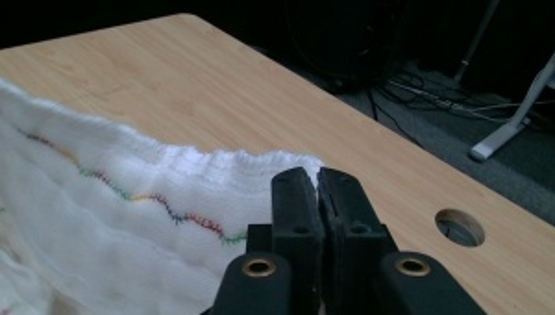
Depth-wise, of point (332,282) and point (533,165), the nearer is point (332,282).
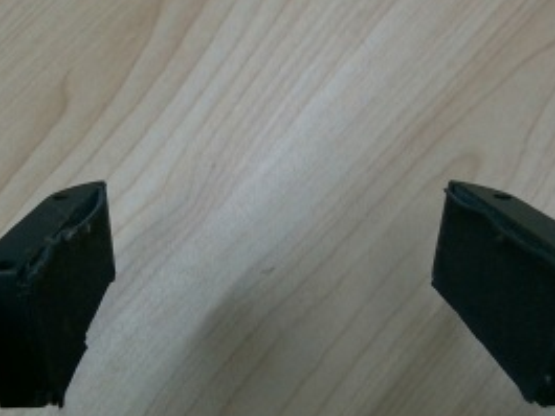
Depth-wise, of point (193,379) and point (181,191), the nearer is point (193,379).
